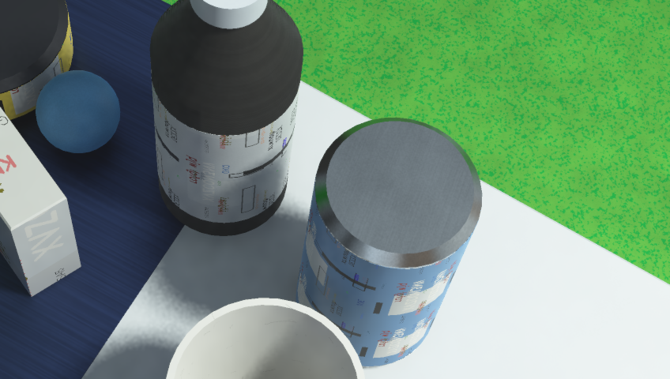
> What distance separates the ball located at 77,111 from the camera? Use centimetres. Answer in JSON.
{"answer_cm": 59.2}
> Find the distance between the can located at 387,234 and the camera. Use centimetres. Answer in JSON.
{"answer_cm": 48.4}
> What's the range from the camera to the spot at 231,77? Use centimetres. Answer in JSON.
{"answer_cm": 50.0}
